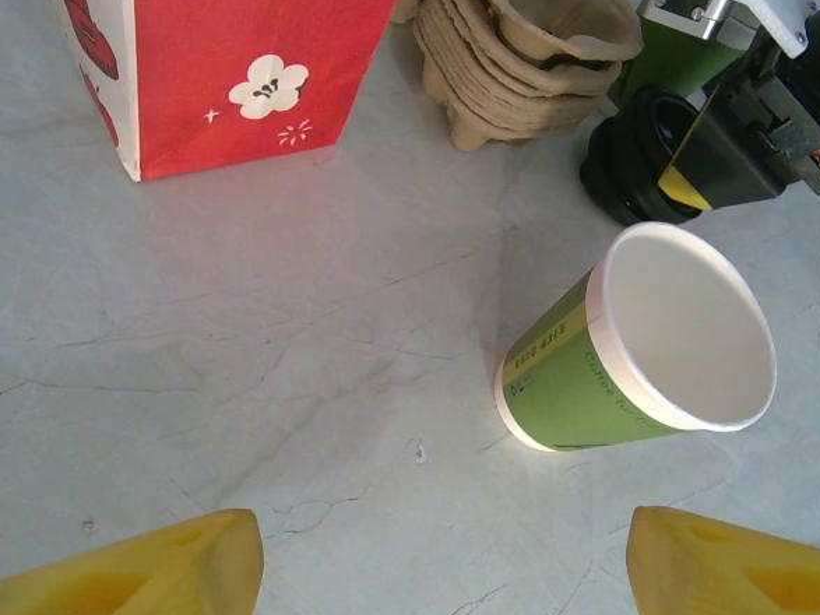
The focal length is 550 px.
Q1. If the left half of the photo were blacked out, could you still see the lidless green cup?
A) yes B) no
A1. A)

Q2. One statement says the lidless green cup is right of the image centre; another says it is left. Which should be accepted, the second or the first?
A) the second B) the first
A2. B)

Q3. Splitting the photo down the middle, which half would be safe to throw away if the red bag near (203,80) is needed, right or left?
A) left B) right
A3. B)

